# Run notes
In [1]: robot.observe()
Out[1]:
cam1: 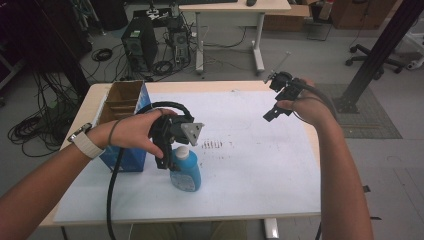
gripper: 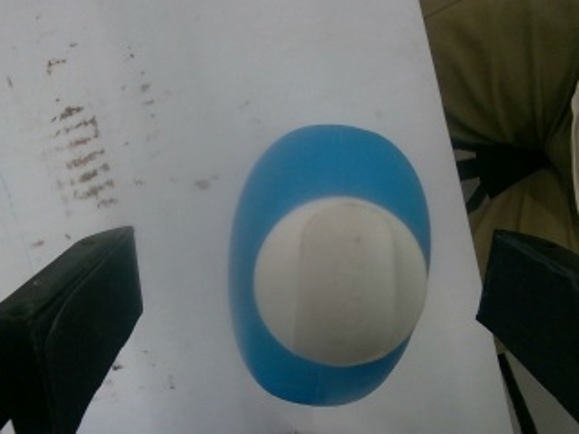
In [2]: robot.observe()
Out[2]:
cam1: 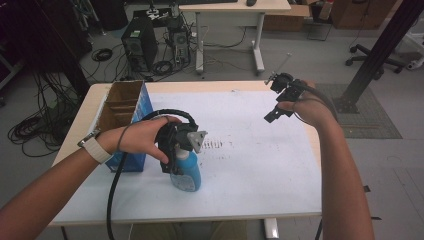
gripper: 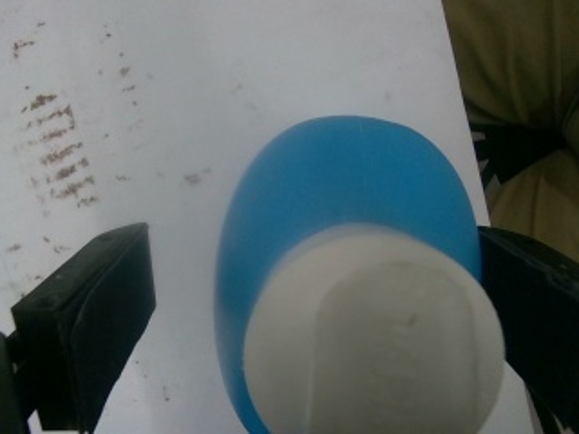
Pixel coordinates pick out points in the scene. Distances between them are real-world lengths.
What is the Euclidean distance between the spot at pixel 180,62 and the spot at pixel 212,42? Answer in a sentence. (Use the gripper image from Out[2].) The estimated distance from the spot at pixel 212,42 to the spot at pixel 180,62 is 22 millimeters.
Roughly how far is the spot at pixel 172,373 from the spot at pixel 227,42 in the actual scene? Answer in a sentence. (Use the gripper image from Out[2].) The actual distance between the spot at pixel 172,373 and the spot at pixel 227,42 is close to 208 millimeters.
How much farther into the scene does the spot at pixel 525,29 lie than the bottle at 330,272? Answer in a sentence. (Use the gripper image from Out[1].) The depth offset of the spot at pixel 525,29 relative to the bottle at 330,272 is 289 millimeters.
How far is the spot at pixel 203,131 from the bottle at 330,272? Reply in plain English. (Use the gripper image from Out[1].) Straight-line distance, the spot at pixel 203,131 to the bottle at 330,272: 215 millimeters.
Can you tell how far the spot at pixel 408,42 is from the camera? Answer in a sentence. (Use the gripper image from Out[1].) The spot at pixel 408,42 sits 253 millimeters from the camera.
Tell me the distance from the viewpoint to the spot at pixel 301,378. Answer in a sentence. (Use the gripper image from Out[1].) From where the picture was taken, the spot at pixel 301,378 is about 99 millimeters away.
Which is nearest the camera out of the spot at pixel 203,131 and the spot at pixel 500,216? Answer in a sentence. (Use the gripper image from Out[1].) Out of the spot at pixel 203,131 and the spot at pixel 500,216, closest to the camera is the spot at pixel 203,131.
